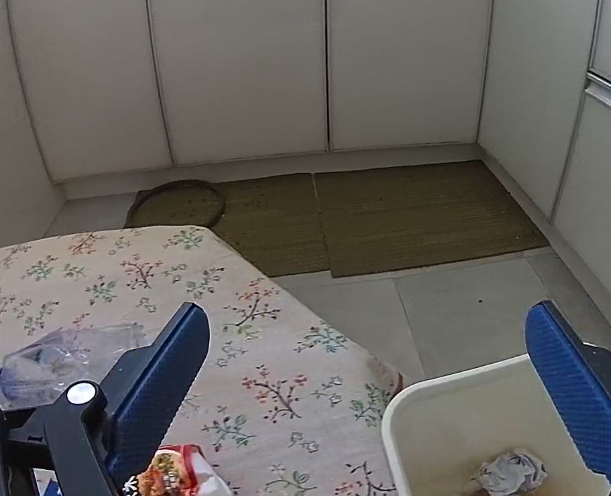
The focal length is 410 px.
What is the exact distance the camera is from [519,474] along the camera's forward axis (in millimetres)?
388

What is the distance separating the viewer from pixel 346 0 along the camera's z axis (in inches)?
30.33

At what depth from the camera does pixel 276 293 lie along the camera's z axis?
0.425 metres

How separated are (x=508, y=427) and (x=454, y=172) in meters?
0.789

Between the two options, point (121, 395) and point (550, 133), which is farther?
point (550, 133)

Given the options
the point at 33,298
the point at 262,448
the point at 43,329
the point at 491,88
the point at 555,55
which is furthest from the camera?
the point at 491,88

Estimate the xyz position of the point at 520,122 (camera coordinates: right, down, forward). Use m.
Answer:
(0.457, -0.262, 0.770)

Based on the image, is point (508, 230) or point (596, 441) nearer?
point (596, 441)

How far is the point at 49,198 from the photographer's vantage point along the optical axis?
0.997 metres

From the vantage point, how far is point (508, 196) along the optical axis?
939mm

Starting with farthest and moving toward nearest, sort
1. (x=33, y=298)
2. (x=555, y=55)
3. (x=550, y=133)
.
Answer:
(x=550, y=133), (x=555, y=55), (x=33, y=298)

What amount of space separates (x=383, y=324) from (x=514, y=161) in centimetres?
48.3

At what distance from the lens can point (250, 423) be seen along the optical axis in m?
0.307

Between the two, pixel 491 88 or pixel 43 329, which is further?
pixel 491 88

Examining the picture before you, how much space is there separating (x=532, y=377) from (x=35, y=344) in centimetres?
45.6

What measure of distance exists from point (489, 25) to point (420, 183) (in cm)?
43.7

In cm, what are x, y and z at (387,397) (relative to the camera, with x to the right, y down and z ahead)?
(7.0, 13.6, 35.3)

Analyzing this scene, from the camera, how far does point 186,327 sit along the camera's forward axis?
0.339ft

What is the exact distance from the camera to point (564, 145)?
63.0cm

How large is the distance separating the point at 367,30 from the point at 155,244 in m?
0.660

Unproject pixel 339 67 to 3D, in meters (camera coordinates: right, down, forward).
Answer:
(0.068, -0.406, 0.871)

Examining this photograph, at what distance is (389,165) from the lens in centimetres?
107.5

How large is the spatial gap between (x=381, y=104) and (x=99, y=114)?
0.700 m
